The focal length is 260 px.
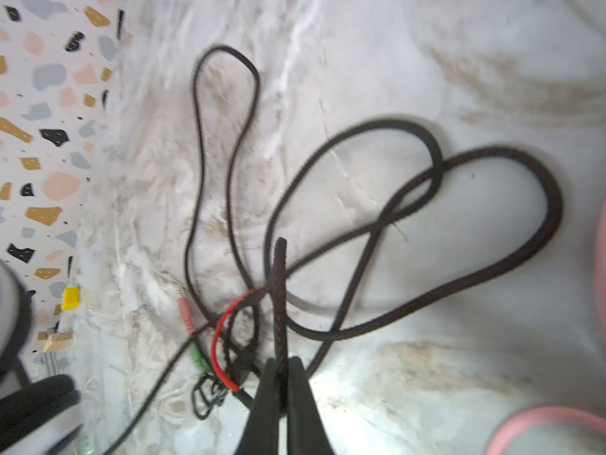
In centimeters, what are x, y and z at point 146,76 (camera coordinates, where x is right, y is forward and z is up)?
(-22.8, 35.0, 20.5)

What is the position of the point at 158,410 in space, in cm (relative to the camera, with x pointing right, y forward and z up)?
(-14.4, 24.2, -16.9)

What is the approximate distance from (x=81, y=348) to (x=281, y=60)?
0.50 meters

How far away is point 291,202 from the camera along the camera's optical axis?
0.17 meters

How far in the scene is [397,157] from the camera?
13.7cm

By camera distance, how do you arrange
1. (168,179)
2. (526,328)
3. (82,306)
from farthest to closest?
(82,306)
(168,179)
(526,328)

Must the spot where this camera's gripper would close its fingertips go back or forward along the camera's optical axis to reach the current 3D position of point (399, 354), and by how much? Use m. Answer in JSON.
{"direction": "forward", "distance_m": 0.032}

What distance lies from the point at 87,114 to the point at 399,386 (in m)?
0.68

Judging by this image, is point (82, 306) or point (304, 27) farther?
point (82, 306)

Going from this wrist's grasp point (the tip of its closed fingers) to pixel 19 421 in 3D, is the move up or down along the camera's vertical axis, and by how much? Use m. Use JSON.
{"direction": "down", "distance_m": 0.044}

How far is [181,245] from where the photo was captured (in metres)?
0.25

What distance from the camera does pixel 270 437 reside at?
0.201 ft

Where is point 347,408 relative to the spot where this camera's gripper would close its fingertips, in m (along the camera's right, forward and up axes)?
(0.032, 0.044, -0.040)

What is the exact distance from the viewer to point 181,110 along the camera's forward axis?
27.7 centimetres

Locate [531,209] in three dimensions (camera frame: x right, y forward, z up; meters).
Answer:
(0.088, 0.106, 0.007)

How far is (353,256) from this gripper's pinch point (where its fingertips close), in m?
0.07

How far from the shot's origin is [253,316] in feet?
0.59

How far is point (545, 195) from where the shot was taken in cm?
10.4

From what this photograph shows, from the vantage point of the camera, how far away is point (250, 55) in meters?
0.22

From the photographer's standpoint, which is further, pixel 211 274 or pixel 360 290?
pixel 211 274

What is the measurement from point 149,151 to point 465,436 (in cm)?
37.9

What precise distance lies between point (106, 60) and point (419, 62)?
2.079 ft

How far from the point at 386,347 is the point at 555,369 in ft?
0.19

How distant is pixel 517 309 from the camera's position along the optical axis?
4.14 inches

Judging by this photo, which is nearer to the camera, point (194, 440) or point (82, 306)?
point (194, 440)

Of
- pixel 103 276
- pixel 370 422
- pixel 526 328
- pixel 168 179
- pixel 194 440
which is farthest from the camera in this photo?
pixel 103 276

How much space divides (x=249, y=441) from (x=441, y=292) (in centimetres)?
9.6
